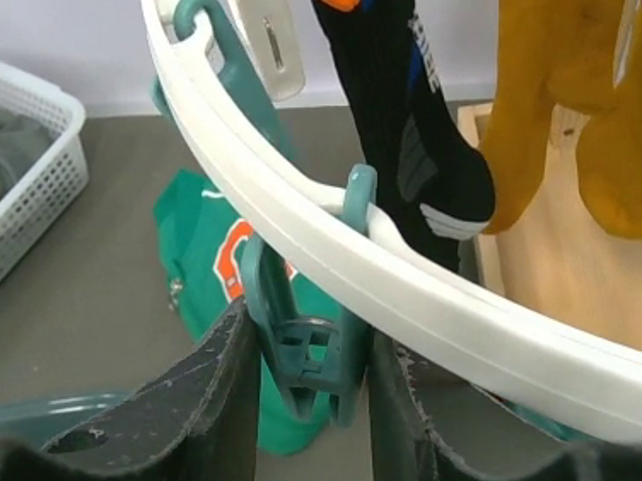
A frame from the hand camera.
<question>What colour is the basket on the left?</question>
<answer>The basket is white.</answer>
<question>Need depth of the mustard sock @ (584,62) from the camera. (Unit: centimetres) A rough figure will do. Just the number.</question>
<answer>39</answer>
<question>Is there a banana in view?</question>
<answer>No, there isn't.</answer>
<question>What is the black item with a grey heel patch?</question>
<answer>It is a sock.</answer>
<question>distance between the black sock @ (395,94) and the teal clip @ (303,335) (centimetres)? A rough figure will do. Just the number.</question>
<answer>23</answer>
